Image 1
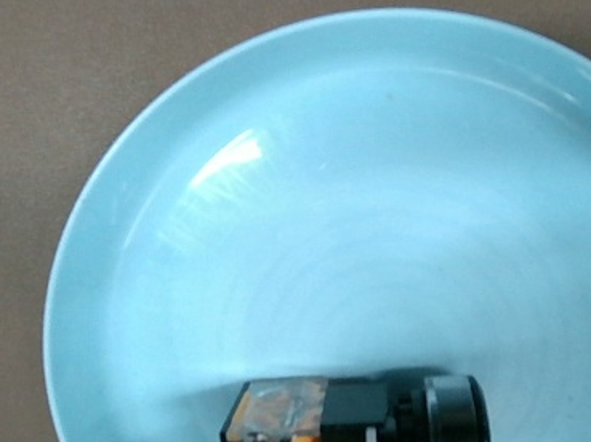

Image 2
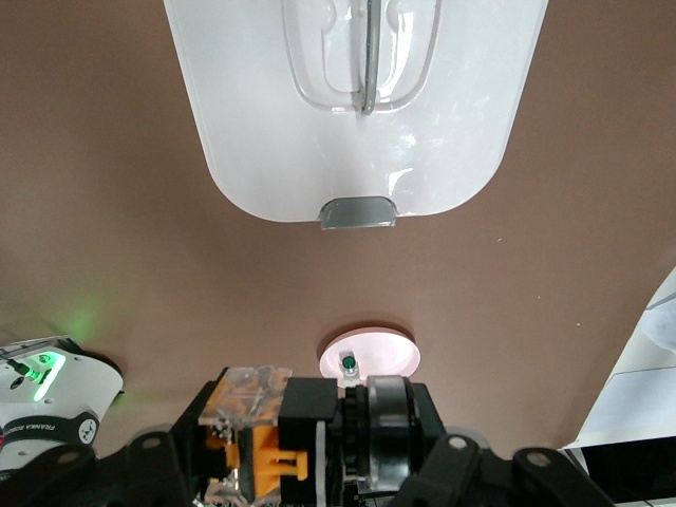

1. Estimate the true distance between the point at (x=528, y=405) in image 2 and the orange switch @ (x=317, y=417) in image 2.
39.0 inches.
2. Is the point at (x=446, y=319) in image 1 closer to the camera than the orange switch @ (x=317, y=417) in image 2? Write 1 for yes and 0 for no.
0
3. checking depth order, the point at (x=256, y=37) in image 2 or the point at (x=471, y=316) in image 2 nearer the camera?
The point at (x=256, y=37) in image 2.
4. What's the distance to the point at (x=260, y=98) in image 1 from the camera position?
6.4 inches.
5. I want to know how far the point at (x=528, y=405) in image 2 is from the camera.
37.3 inches.
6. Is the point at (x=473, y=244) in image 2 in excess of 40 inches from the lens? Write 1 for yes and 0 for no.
0
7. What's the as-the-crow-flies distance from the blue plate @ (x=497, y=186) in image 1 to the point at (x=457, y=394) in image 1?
2.2 inches.
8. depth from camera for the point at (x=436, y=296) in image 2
26.2 inches.
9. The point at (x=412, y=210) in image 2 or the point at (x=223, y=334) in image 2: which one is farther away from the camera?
The point at (x=223, y=334) in image 2.
